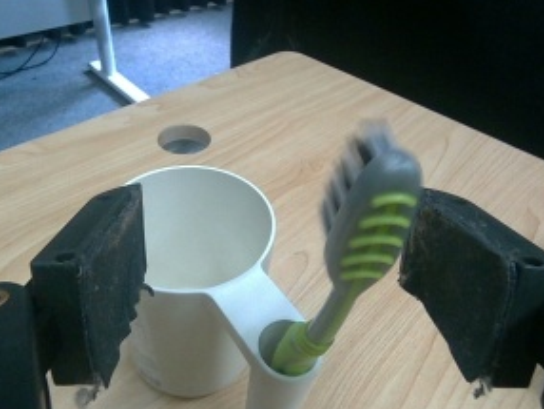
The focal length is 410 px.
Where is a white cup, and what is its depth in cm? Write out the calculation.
Position in the image: (202, 267)
Endpoints: (223, 171), (227, 385)
Size in the image = sqrt((227 - 223)**2 + (385 - 171)**2) = 214 px
Physical size ~ 11.0 cm
Distance = focal length * physical size / size in the image = 410 * 11.0 / 214 = 21.1 cm
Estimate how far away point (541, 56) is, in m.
0.982
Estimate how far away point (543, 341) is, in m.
0.069
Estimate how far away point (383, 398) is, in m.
0.221
